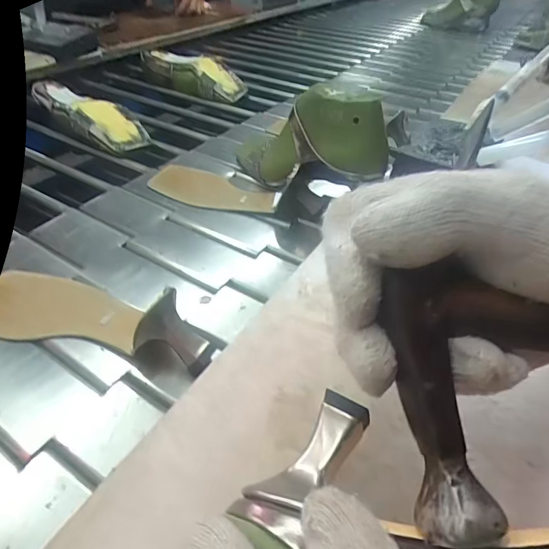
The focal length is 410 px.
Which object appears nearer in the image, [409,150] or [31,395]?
[31,395]

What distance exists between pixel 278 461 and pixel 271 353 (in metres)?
0.069

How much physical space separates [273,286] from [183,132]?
39.9 cm

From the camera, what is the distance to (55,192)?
34.77 inches

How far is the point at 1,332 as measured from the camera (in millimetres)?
334

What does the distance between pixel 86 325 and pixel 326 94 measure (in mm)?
318

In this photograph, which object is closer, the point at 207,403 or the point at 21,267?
the point at 207,403

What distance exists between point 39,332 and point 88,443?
114 mm

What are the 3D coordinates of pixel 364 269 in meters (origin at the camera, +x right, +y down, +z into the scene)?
(0.033, -0.002, 0.150)

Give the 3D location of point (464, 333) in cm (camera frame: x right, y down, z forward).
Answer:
(7.3, 2.3, 15.8)

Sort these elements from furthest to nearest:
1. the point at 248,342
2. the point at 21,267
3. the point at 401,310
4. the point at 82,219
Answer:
1. the point at 82,219
2. the point at 21,267
3. the point at 248,342
4. the point at 401,310

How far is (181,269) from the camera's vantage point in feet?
1.340

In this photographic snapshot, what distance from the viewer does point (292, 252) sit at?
17.29 inches

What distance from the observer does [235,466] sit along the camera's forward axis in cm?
21.0

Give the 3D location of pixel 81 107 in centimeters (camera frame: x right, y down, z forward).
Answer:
(-27.2, -23.6, 58.5)

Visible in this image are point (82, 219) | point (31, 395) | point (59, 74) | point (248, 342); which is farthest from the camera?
point (59, 74)

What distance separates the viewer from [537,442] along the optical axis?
0.741 ft

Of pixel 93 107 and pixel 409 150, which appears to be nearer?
pixel 409 150

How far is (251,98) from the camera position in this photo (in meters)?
0.786

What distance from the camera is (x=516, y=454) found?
22.2 centimetres

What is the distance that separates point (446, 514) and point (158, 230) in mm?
387

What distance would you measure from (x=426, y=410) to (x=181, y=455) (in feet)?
0.429

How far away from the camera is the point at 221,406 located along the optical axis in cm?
23.5
